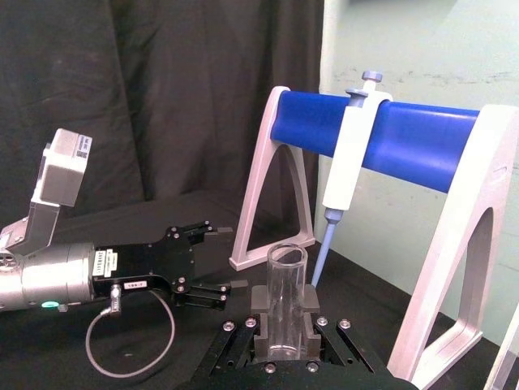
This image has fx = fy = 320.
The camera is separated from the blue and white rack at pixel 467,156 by 9.6 inches.
